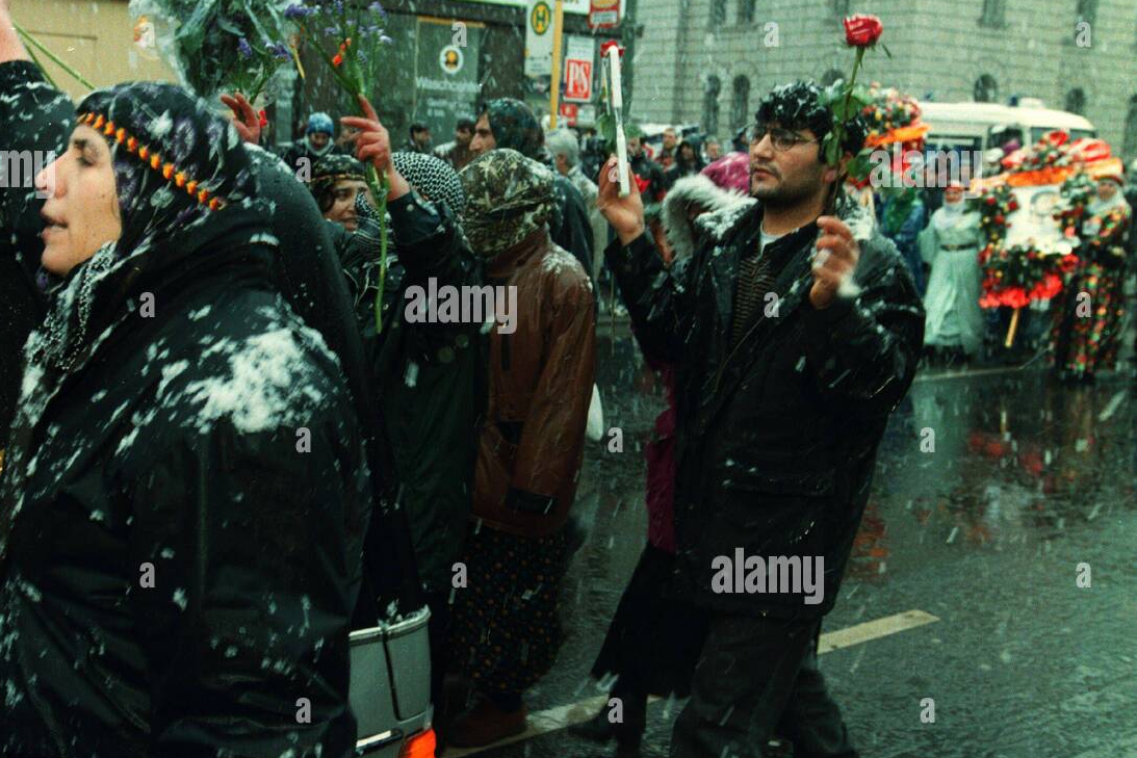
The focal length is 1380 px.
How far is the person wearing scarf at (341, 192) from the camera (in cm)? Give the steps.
Edge pixels: (346, 154), (346, 230)
Physical span ≈ 26.5 cm
Span in pixels = 230 - 154 = 76 px
Distance = focal length · physical span / span in pixels = 1380 · 26.5 / 76 = 481.2 cm
